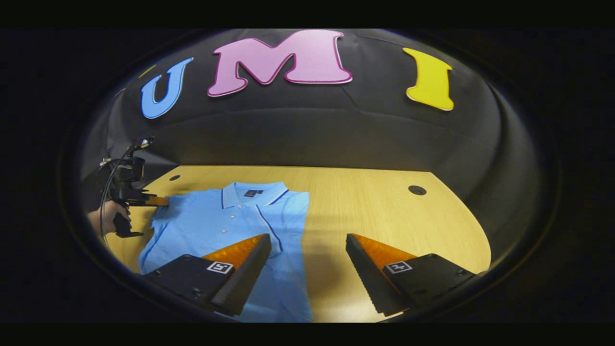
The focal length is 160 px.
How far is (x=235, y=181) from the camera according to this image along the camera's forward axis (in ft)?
1.389

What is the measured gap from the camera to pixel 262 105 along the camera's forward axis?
1.172ft

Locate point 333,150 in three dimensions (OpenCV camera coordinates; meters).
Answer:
(0.078, -0.093, 0.460)

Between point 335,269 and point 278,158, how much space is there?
1.349ft

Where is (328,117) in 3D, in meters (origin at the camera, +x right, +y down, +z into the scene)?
(0.053, -0.178, 0.376)

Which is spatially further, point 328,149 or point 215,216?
point 328,149

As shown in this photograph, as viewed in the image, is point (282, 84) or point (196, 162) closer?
point (282, 84)

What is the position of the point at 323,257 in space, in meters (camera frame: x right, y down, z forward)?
(0.025, 0.148, 0.216)

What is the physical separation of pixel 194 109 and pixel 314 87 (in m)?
0.400

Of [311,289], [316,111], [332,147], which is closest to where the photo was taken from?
[311,289]

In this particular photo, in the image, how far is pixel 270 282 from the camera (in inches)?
6.48

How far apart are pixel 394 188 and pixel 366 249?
35.4 centimetres

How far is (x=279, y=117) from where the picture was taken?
38.6 centimetres

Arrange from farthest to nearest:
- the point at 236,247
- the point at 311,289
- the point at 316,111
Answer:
the point at 316,111, the point at 311,289, the point at 236,247

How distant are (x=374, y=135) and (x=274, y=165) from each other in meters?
0.350

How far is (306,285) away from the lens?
165 mm

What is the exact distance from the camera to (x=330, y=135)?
41.9 centimetres

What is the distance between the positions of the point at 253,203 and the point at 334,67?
16.32 inches

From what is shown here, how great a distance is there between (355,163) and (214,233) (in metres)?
0.462

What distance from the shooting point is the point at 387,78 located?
271mm

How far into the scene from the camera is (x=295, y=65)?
27.1 cm

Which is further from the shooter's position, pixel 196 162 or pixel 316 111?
pixel 196 162

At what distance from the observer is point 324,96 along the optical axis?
33.1 centimetres
